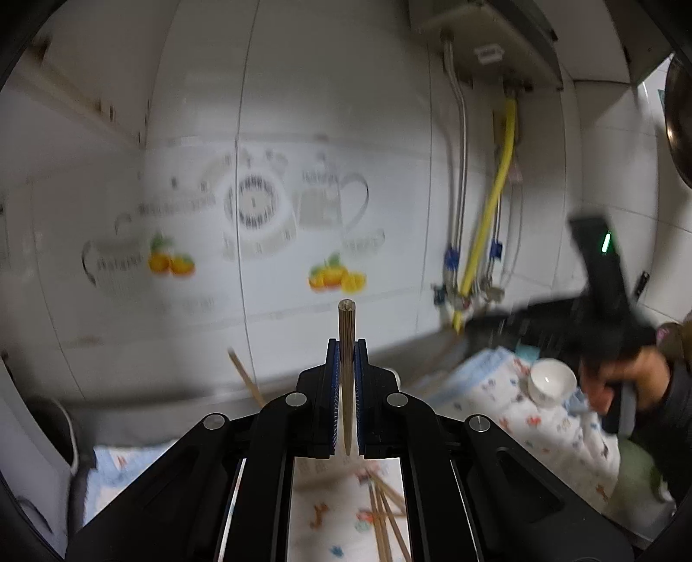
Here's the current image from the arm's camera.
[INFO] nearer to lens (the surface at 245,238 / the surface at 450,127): the surface at 245,238
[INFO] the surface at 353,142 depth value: 0.359 m
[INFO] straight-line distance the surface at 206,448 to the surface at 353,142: 0.397 m
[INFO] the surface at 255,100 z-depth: 0.275 m
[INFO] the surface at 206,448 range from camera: 0.052 m
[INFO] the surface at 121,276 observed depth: 0.251 m
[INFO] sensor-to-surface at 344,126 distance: 0.345 m
